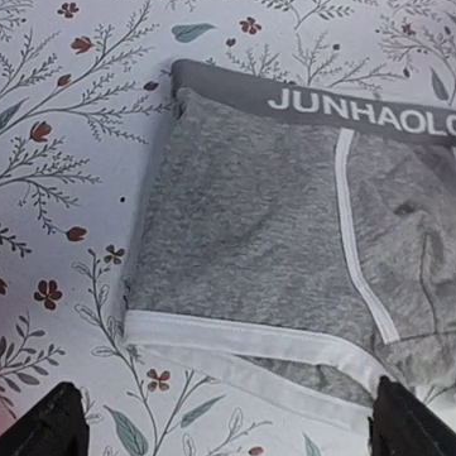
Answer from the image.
the underwear at (339, 241) depth along approach from the jaw tips: 6.1 inches
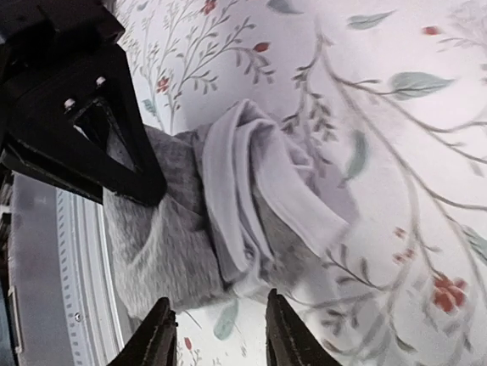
the cloth at (237, 226) depth along approach from the jaw tips: 1.4 inches
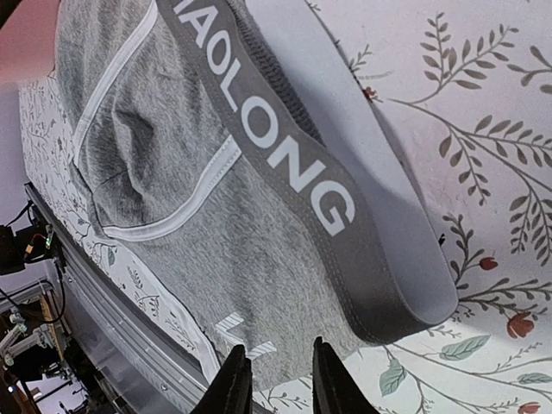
the grey cloth at (244, 259) depth along approach from the jaw tips: 2.1 inches
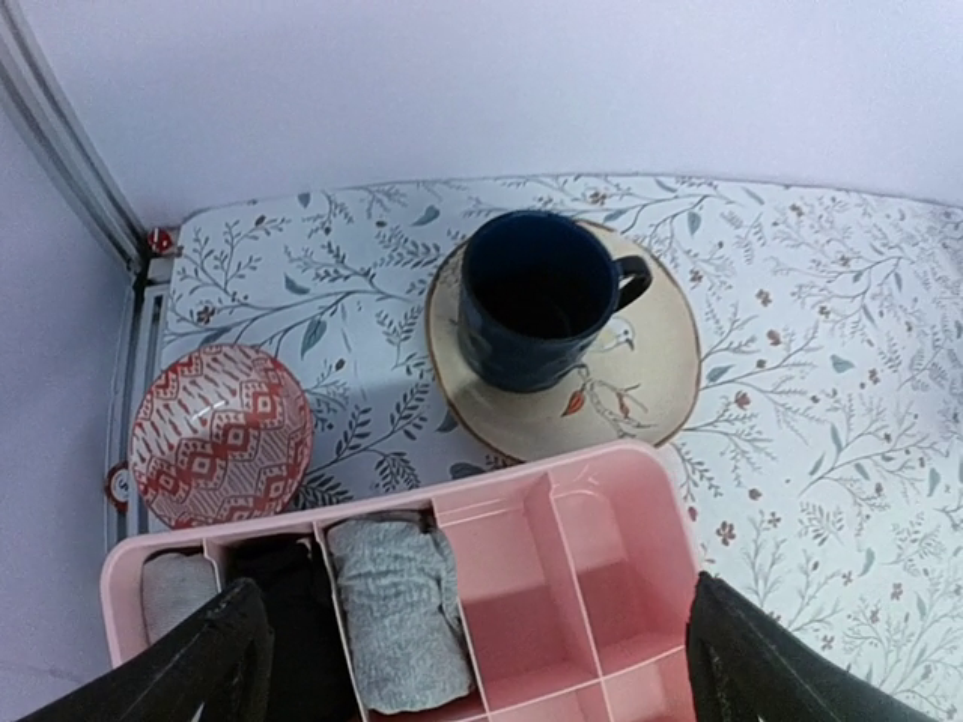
the pink tray at (577, 640) depth along approach from the jaw tips: 3.8 inches
